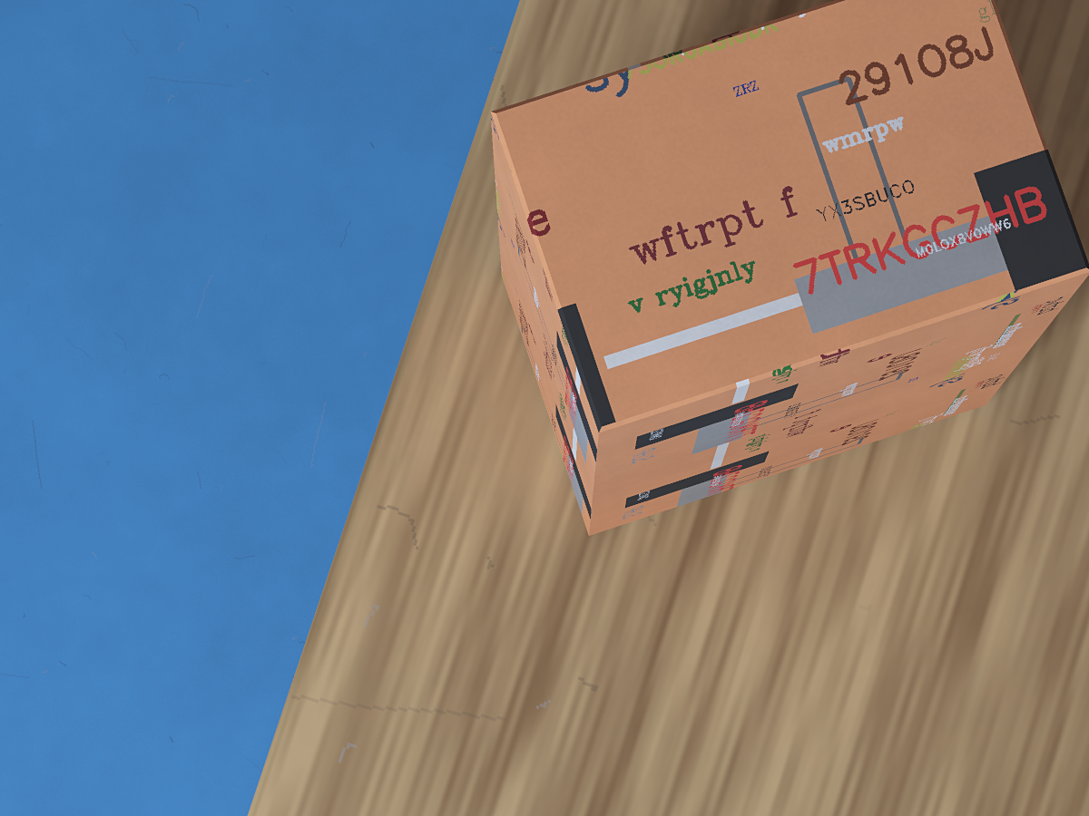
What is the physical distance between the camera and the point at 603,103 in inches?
26.65

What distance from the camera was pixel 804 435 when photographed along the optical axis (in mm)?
779

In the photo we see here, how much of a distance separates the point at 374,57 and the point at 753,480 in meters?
0.852

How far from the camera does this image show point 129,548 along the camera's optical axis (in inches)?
64.02

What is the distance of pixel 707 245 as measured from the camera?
67.3 centimetres

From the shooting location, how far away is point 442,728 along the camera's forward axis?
0.827 meters

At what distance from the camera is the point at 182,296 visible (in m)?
1.642

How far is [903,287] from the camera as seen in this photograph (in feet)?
2.205

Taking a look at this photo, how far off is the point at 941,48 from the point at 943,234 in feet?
0.111

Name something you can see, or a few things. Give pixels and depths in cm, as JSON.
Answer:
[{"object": "box", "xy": [779, 246], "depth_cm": 67.3}]

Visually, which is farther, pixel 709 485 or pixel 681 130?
pixel 709 485

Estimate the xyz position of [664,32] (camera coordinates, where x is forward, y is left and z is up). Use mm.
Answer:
(849, -27, 85)

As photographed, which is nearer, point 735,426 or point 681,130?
point 681,130

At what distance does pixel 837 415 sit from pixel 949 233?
9.6cm

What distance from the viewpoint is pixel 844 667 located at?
829mm

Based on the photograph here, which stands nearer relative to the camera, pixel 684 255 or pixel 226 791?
pixel 684 255

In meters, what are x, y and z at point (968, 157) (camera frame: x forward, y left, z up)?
(0.676, -0.076, 0.045)

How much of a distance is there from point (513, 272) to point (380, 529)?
0.259ft
